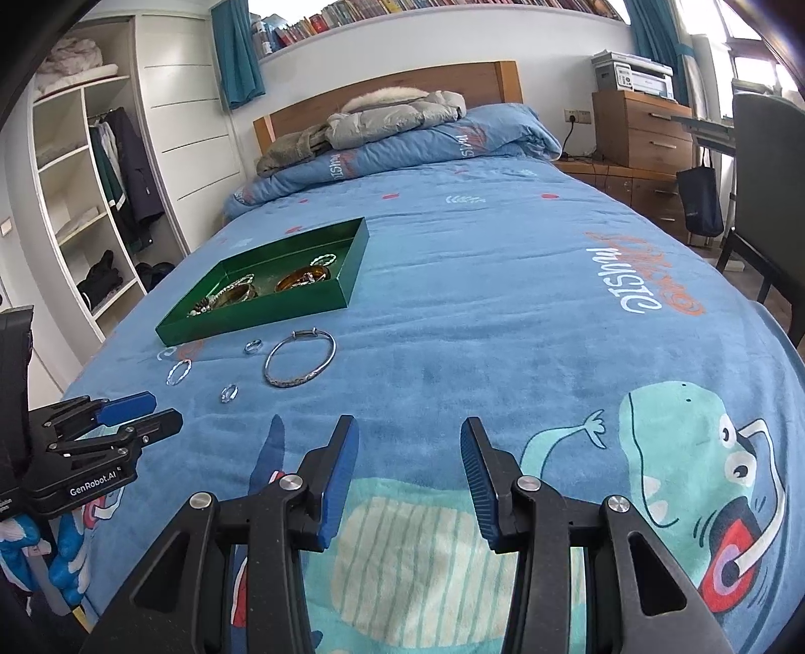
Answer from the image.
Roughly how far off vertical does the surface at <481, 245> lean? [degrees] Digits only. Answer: 90
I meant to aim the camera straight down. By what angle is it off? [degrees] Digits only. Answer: 55
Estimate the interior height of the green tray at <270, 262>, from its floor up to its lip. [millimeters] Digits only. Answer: 29
